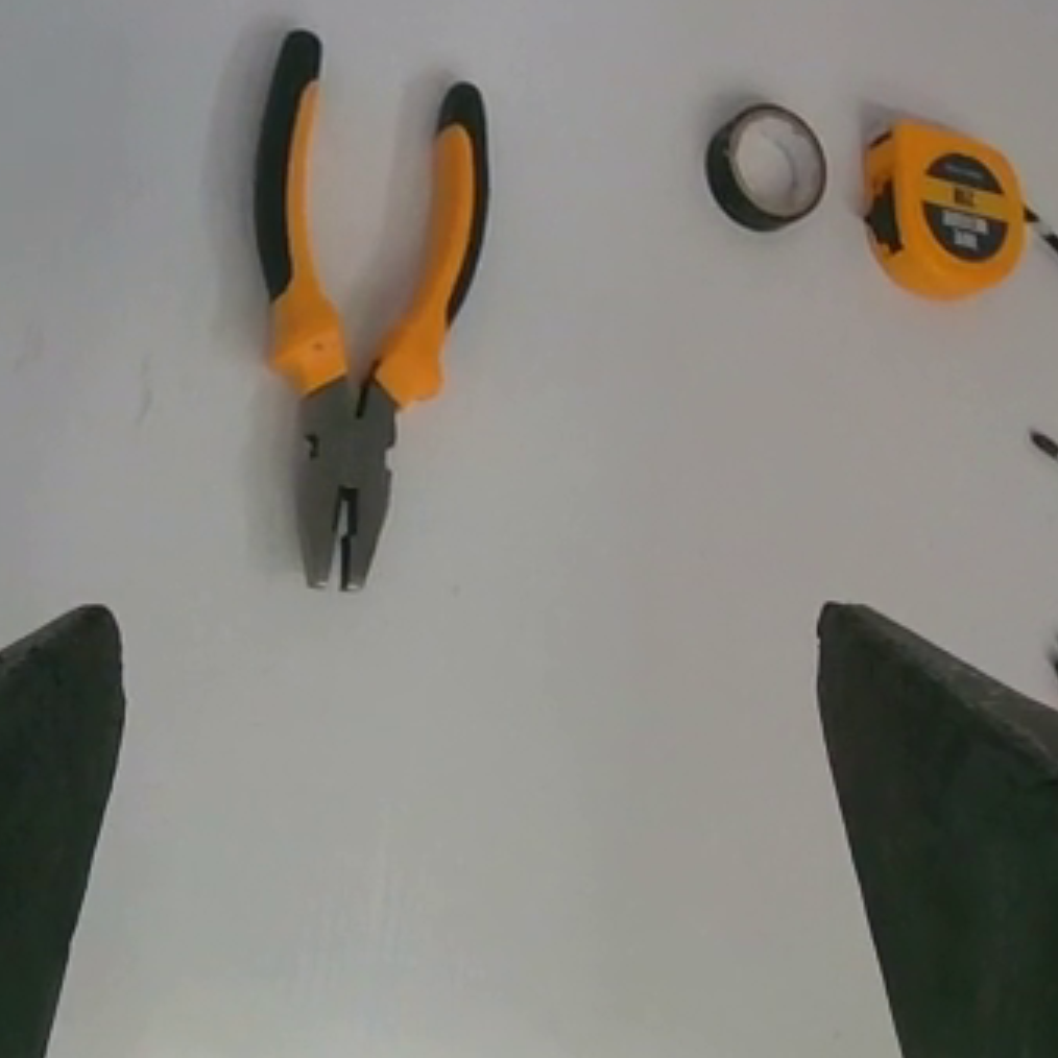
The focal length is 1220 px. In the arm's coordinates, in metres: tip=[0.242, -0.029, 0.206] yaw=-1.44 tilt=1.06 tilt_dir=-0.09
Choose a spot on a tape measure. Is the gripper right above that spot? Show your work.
Tape measure: at (946, 205)
Going straight down, the gripper lands at: (211, 656)
Error right in the image ≈ 0.251 m
Error up in the image ≈ 0.159 m
Image right, in the arm's axes = (cos(yaw), sin(yaw)) = (cos(-1.44), sin(-1.44)) = (0.130, -0.991)
Image up, in the arm's axes = (-sin(yaw), cos(yaw)) = (0.991, 0.130)
Move = error right × image right + error up × image up = 0.251 × (0.130, -0.991) + 0.159 × (0.991, 0.130) = (0.190, -0.228) m
Goal = tip + move = (0.242, -0.029) + (0.190, -0.228) = (0.432, -0.257) m
Length of the move = √(0.190² + (-0.228)²) = 0.297 m
Lined up (within 0.02 m)? 0.297 ≥ 0.02, so no
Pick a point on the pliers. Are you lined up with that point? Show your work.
Pliers: at (345, 424)
Going straight down, the gripper lands at: (211, 656)
Error right in the image ≈ 0.033 m
Error up in the image ≈ 0.064 m
Image right, in the arm's axes = (cos(yaw), sin(yaw)) = (cos(-1.44), sin(-1.44)) = (0.130, -0.991)
Image up, in the arm's axes = (-sin(yaw), cos(yaw)) = (0.991, 0.130)
Move = error right × image right + error up × image up = 0.033 × (0.130, -0.991) + 0.064 × (0.991, 0.130) = (0.068, -0.024) m
Goal = tip + move = (0.242, -0.029) + (0.068, -0.024) = (0.310, -0.053) m
Length of the move = √(0.068² + (-0.024)²) = 0.072 m
Lined up (within 0.02 m)? 0.072 ≥ 0.02, so no
